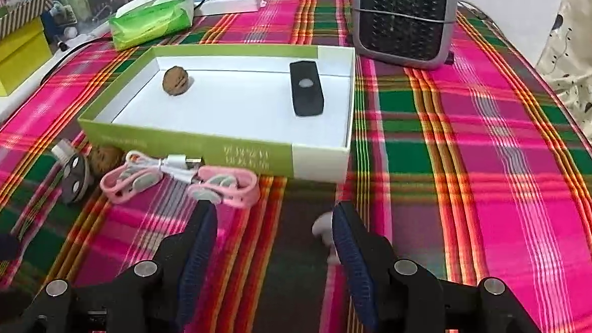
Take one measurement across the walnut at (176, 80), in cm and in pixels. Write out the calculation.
True size ≈ 3.2 cm
Opposite edges: (165, 92), (186, 70)
Apparent size = √((186 - 165)² + (92 - 70)²) = 30 px
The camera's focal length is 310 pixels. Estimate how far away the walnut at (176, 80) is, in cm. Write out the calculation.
Distance = focal length × true size / apparent size = 310 × 3.2 / 30 = 33.1 cm
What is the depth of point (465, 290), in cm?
6.7
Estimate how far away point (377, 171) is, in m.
0.22
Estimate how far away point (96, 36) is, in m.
0.56
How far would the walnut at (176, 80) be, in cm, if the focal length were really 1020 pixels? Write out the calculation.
Distance = focal length × true size / apparent size = 1020 × 3.2 / 30 = 108.8 cm
